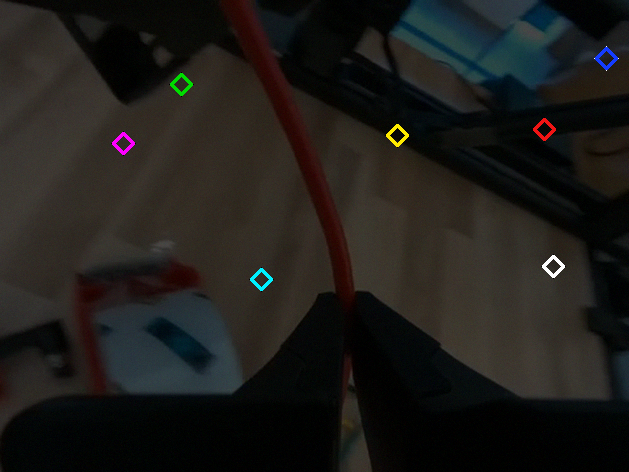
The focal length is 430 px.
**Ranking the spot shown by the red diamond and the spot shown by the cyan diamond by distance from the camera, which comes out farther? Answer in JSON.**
{"value": "spot shown by the red diamond"}

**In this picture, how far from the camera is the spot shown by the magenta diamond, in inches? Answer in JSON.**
{"value_in": 12.1}

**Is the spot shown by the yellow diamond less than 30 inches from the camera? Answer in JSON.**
{"value": true}

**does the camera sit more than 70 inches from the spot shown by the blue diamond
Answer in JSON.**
{"value": false}

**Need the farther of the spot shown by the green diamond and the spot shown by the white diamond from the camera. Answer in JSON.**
{"value": "spot shown by the white diamond"}

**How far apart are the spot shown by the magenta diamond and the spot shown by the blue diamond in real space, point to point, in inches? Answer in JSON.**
{"value_in": 47.9}

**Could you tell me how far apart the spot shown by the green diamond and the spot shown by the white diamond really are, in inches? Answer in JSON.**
{"value_in": 16.0}

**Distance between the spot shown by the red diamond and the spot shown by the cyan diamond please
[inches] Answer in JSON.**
{"value_in": 11.6}

